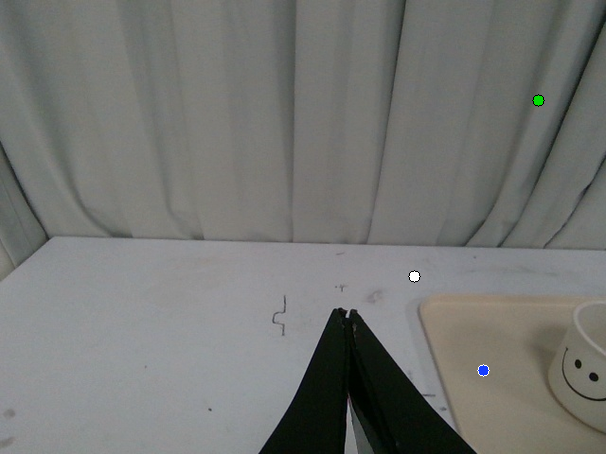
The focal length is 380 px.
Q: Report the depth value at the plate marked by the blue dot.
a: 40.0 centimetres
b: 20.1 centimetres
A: a
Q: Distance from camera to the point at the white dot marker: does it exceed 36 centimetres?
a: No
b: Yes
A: b
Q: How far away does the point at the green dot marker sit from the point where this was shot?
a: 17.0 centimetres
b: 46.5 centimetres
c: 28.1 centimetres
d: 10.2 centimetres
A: b
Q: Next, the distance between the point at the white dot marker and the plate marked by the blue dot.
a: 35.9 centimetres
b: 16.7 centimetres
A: b
